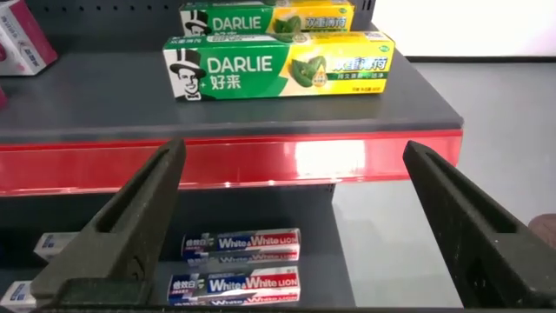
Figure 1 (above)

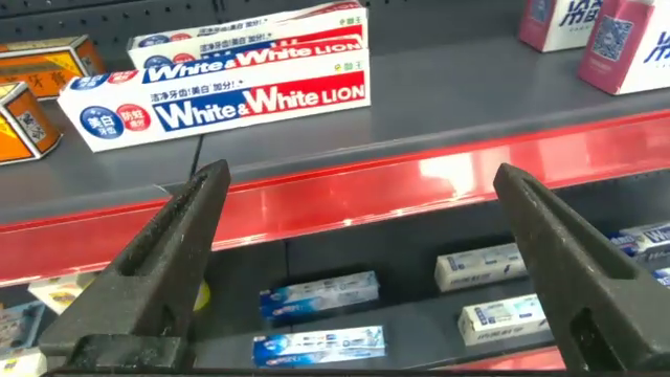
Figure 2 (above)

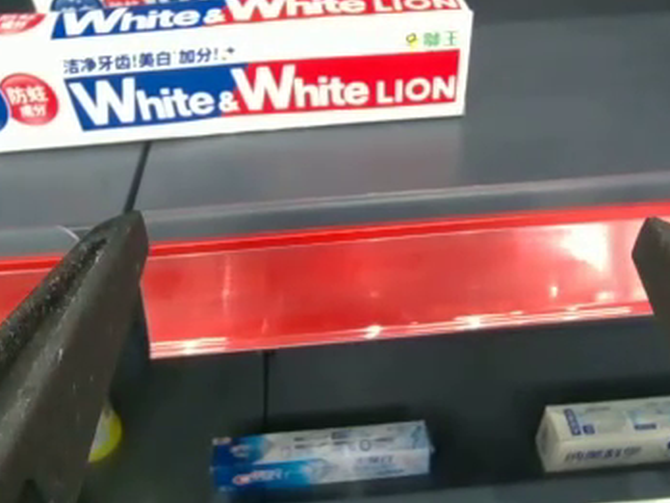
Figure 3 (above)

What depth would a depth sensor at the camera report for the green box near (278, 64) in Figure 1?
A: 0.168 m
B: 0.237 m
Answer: B
